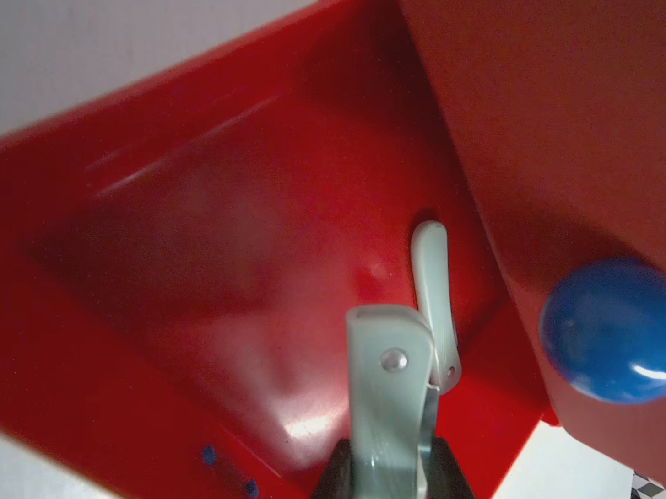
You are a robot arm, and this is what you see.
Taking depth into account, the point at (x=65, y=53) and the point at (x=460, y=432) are 22.7 cm apart.
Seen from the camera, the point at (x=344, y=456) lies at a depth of 7.9 cm.
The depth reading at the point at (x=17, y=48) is 10.6 cm.
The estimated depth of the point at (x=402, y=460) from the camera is 7.8 cm.
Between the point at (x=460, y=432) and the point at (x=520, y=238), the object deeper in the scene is the point at (x=460, y=432).
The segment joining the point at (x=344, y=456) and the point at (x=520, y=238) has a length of 7.7 cm.
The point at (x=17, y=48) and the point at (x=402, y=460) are 15.9 cm apart.
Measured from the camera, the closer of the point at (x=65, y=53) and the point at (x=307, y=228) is the point at (x=65, y=53).
